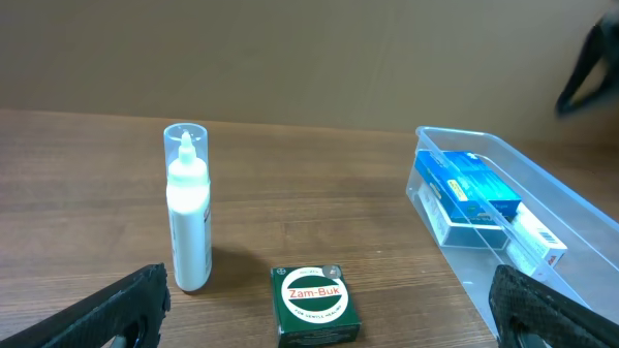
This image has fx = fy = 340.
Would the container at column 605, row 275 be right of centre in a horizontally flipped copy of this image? No
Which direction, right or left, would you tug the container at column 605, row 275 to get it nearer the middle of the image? Left
